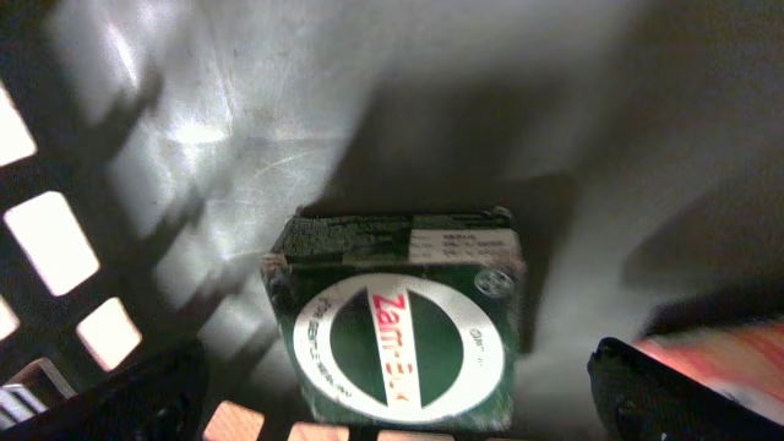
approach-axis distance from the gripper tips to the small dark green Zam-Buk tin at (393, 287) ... 0.7 centimeters
